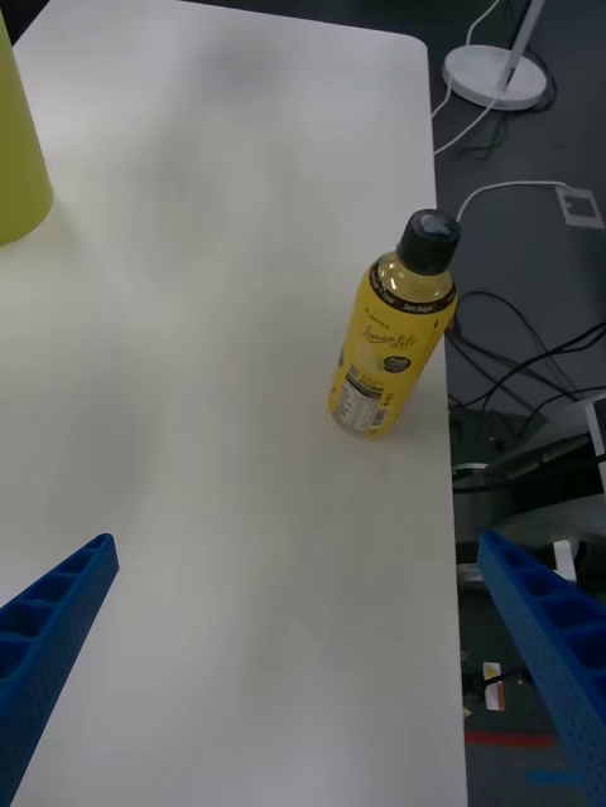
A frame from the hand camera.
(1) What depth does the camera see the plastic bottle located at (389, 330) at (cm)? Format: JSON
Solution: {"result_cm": 30.7}
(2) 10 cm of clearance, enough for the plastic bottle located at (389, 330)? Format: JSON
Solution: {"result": true}
